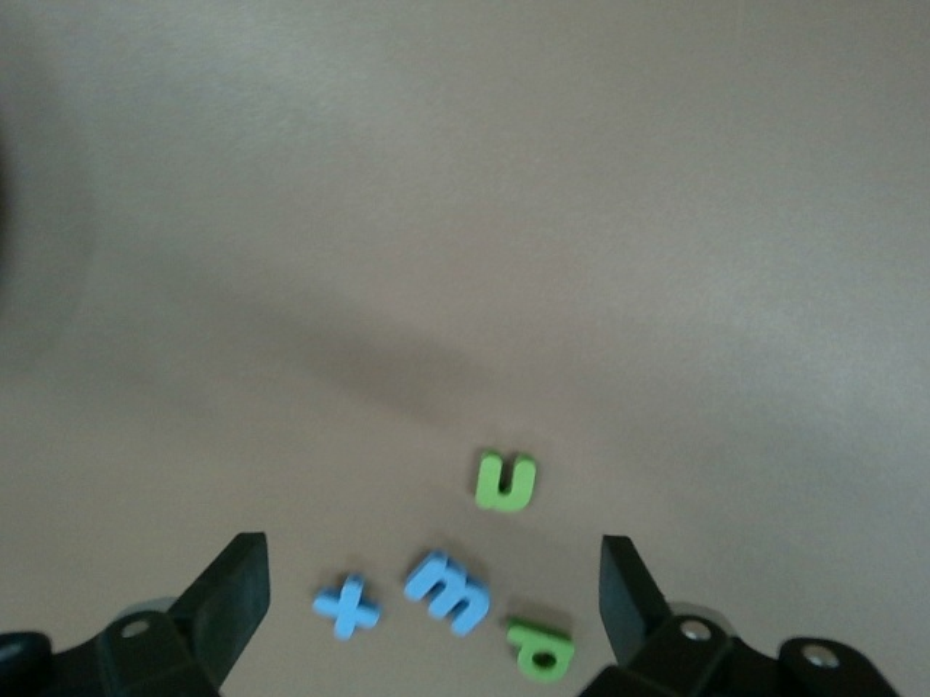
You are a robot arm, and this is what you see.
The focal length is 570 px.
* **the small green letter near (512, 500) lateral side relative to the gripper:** Right.
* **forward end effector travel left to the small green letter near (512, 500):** 7.6 centimetres.
